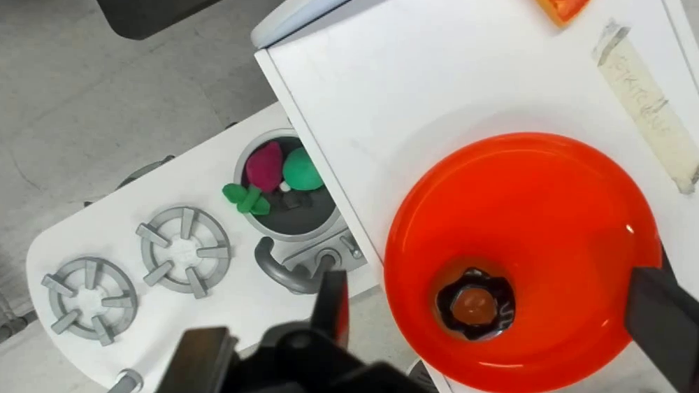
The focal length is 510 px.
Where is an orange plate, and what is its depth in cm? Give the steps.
Position in the image: (558, 212)
Edge pixels: (468, 385), (570, 138)
Span in pixels = √((570 − 468)² + (385 − 138)²) = 267 px
True span ≈ 18.3 cm
Depth = focal length × true span / span in pixels = 510 × 18.3 / 267 = 35.0 cm
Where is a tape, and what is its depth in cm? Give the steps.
Position in the image: (651, 110)
Edge pixels: (603, 31), (693, 186)
Span in pixels = √((693 − 603)² + (186 − 31)²) = 179 px
True span ≈ 12.1 cm
Depth = focal length × true span / span in pixels = 510 × 12.1 / 179 = 34.5 cm
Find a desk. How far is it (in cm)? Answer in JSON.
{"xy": [432, 78], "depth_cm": 33.9}
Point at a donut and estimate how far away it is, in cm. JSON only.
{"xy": [475, 305], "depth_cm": 34.5}
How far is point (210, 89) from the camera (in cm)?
113.7
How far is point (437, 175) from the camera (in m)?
0.341
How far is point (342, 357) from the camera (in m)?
0.107
